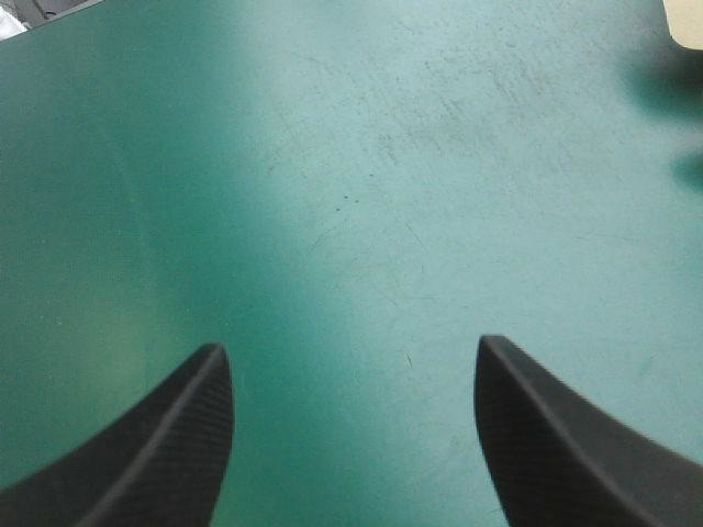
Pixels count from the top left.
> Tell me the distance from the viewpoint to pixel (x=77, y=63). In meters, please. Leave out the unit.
0.622
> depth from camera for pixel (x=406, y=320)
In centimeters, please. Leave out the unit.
37.9
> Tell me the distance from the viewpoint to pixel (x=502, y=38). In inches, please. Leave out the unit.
20.3
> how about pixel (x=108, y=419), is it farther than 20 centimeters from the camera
Yes
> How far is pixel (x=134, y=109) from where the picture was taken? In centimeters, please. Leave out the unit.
56.0
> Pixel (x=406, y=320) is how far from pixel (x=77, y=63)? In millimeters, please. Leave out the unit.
495
